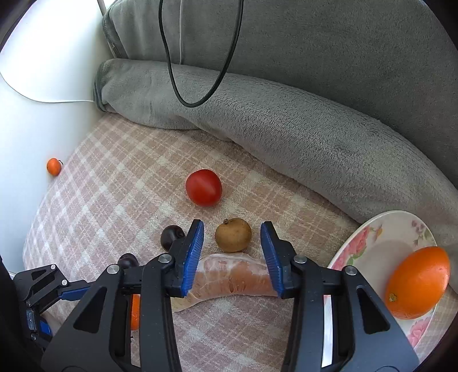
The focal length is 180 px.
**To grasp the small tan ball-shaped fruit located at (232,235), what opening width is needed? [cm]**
2.7 cm

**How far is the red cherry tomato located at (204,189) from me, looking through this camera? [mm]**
133 mm

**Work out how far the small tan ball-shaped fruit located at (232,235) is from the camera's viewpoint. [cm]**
11.9 cm

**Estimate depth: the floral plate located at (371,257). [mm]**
99 mm

